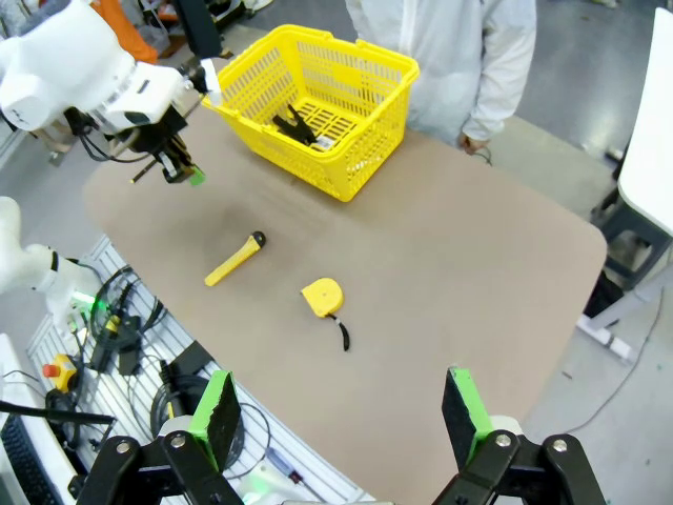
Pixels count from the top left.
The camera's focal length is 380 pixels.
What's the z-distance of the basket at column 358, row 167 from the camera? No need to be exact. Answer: 0.64 meters
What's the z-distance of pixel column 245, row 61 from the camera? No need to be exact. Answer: 0.68 meters
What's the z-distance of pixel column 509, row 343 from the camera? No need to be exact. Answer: 0.55 meters
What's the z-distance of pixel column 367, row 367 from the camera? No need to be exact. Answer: 0.58 meters
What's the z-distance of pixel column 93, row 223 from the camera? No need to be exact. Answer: 2.16 meters
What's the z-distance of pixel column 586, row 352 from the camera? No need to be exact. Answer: 1.35 meters
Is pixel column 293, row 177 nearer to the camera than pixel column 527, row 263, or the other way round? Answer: pixel column 527, row 263
